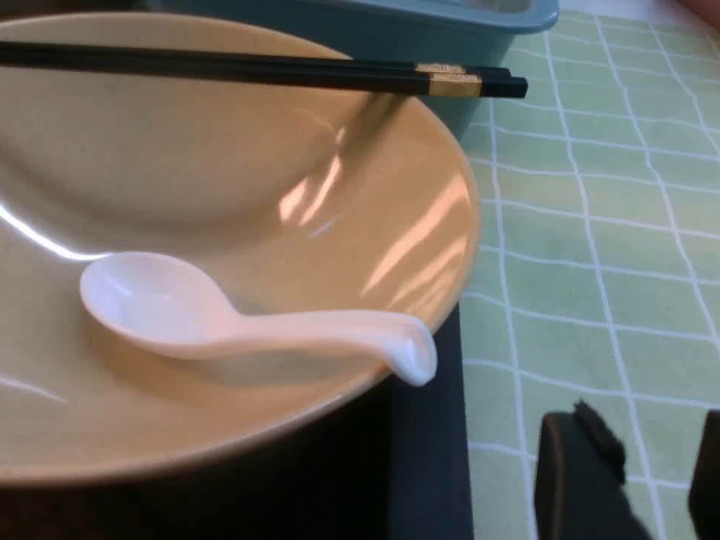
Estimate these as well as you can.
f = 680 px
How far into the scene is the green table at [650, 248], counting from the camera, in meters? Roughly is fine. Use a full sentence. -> The green table at [650, 248] has a depth from the camera of 0.35 meters.
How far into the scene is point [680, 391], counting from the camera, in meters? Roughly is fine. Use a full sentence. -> Point [680, 391] has a depth from the camera of 0.28 meters.
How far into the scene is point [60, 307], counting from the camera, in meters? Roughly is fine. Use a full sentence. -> Point [60, 307] has a depth from the camera of 0.28 meters.
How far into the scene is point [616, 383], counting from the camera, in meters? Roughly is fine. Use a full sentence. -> Point [616, 383] has a depth from the camera of 0.28 meters.
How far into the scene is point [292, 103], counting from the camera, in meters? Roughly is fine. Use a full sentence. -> Point [292, 103] has a depth from the camera of 0.29 meters.
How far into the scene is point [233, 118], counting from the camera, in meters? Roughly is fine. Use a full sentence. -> Point [233, 118] has a depth from the camera of 0.30 meters.
